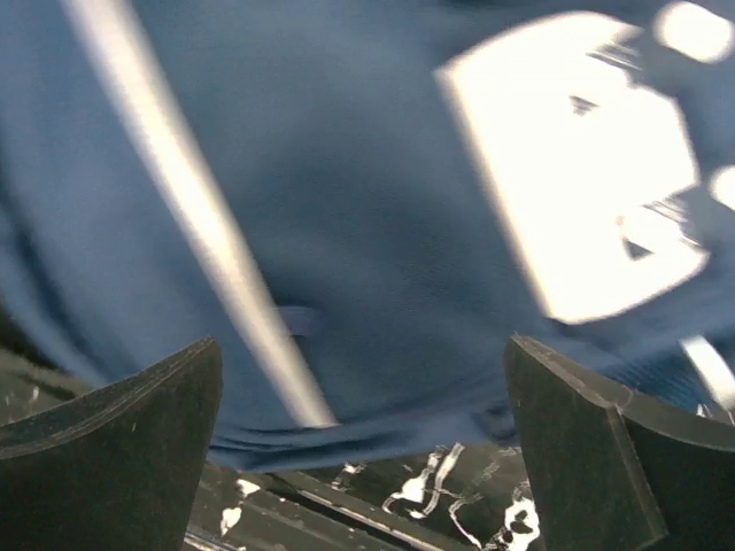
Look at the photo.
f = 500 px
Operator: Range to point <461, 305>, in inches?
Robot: 7.2 in, roughly.
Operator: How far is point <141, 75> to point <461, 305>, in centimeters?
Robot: I'd say 14.0 cm.
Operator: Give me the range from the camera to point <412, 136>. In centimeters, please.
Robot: It's about 17.2 cm away.
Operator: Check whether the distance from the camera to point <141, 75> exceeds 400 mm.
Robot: No.
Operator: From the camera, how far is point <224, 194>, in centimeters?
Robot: It's 17.9 cm away.
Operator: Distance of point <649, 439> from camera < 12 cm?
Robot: Yes.
